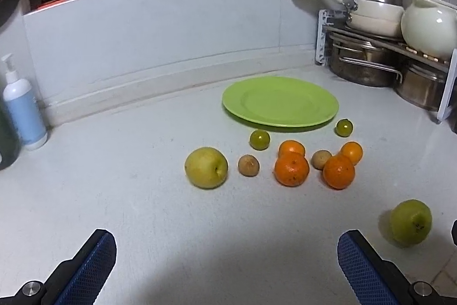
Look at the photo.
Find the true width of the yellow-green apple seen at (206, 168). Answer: 0.052 m.
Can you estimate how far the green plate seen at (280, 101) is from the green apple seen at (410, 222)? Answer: 0.356 m.
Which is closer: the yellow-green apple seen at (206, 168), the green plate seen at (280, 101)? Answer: The yellow-green apple.
